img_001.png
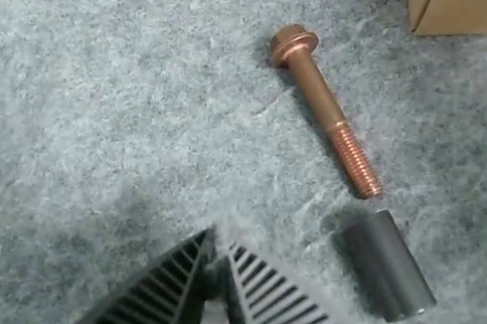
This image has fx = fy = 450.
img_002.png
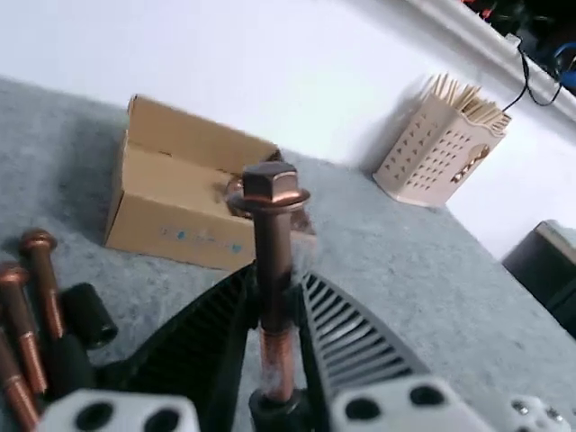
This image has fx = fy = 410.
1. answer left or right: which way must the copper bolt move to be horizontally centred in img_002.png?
right
